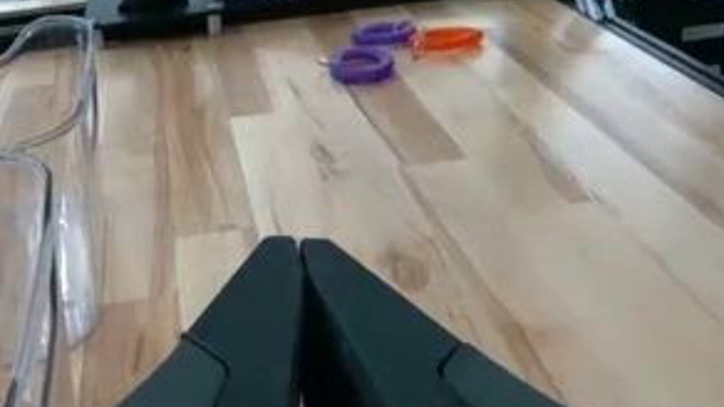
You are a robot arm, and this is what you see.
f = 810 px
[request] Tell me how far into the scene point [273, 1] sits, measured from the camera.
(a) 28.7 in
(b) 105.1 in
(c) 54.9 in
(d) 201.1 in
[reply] a
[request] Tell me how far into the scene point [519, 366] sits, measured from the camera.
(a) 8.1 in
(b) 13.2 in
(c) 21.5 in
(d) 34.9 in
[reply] b
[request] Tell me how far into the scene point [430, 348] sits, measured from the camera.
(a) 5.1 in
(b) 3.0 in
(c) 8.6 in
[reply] b
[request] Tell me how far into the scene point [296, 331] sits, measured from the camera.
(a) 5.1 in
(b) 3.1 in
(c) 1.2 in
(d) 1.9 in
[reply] b
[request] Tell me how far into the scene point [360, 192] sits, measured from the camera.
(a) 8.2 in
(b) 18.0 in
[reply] b
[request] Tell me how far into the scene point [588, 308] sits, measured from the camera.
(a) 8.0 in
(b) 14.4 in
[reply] b
